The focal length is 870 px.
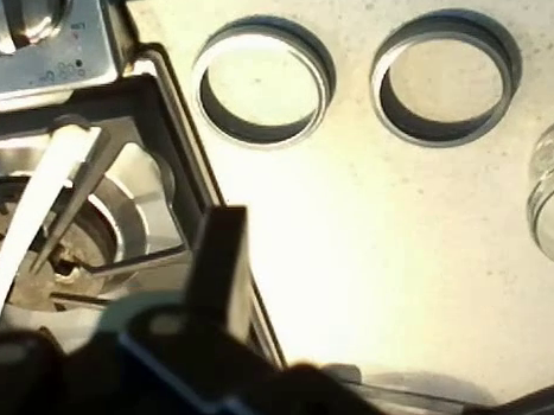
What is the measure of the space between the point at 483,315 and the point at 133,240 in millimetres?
266

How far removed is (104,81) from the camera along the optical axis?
52.1 centimetres

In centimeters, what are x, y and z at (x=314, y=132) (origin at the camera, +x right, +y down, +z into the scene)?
(2.5, -4.9, 56.4)

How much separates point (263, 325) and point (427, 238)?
149 millimetres

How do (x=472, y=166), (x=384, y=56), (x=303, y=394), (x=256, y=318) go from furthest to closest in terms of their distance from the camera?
(x=256, y=318), (x=472, y=166), (x=384, y=56), (x=303, y=394)

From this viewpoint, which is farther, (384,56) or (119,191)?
(119,191)

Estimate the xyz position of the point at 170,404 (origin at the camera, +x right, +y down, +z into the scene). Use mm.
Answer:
(-13, 24, 109)

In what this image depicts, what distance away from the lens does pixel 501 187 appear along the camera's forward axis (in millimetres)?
576

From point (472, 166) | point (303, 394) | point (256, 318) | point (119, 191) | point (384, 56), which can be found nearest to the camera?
point (303, 394)

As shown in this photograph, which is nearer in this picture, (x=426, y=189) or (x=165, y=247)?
(x=426, y=189)

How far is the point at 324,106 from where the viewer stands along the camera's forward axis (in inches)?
21.03

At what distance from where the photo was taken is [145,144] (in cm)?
53.5

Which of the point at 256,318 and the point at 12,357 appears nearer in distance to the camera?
the point at 12,357

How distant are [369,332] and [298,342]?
5.7cm

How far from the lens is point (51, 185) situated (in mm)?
568

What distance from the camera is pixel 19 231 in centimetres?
58.9

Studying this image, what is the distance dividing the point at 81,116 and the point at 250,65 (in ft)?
0.35

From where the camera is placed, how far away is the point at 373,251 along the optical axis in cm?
62.5

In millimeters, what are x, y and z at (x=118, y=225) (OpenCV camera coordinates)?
(-114, 13, 638)

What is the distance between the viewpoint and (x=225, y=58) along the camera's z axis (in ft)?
1.76

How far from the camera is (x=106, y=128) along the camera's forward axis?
530 mm

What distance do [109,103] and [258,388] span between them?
17.78 inches

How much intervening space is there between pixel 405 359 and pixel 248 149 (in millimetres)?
230
